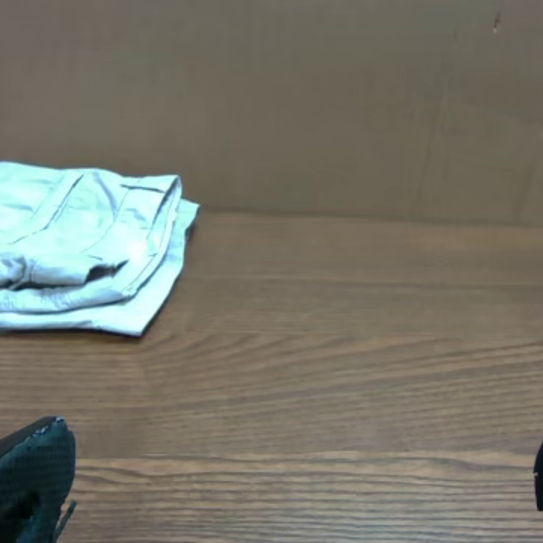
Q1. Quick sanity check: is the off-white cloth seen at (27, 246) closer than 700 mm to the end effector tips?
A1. yep

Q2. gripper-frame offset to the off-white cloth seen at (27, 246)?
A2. left 241 mm; down 91 mm; forward 313 mm

